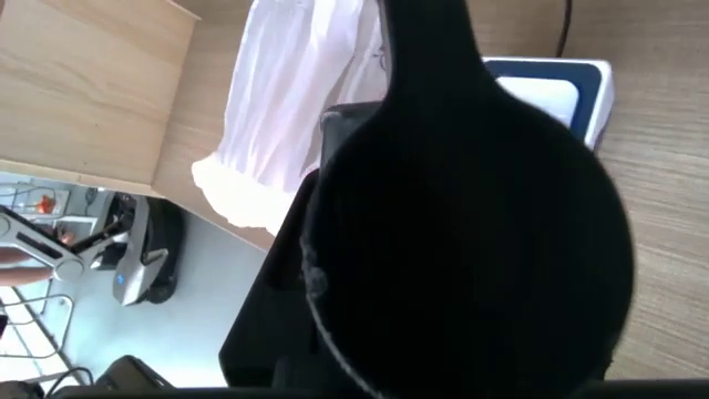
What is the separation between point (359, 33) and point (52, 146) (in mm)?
504

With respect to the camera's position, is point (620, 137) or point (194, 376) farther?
point (194, 376)

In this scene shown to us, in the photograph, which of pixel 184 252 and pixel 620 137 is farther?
pixel 184 252

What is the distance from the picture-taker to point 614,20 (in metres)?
0.31

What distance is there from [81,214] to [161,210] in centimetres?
103.5

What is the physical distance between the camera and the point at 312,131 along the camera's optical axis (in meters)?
0.45

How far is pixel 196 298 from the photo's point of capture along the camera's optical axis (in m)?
1.72

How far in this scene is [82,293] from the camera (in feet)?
7.87

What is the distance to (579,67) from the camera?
25.7 centimetres

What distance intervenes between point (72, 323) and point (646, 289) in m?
3.07

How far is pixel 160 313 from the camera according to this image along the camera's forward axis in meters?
1.85

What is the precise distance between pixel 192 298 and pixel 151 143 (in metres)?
1.28

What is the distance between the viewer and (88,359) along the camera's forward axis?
217.0 centimetres

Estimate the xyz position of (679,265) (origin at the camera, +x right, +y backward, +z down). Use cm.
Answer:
(23.5, -26.0, 4.9)

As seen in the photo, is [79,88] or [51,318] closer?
[79,88]

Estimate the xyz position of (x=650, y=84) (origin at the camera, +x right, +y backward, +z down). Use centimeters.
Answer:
(23.9, -29.1, -9.1)

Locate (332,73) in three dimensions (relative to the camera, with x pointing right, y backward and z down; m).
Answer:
(-0.027, -0.449, -0.154)

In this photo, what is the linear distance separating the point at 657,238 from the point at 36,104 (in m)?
0.77

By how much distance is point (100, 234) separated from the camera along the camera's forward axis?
5.802 feet

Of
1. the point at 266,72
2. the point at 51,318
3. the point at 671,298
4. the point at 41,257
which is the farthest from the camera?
the point at 51,318

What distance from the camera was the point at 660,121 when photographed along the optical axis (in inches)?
11.13

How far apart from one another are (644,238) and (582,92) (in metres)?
0.12

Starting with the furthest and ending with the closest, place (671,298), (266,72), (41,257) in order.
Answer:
(41,257), (266,72), (671,298)
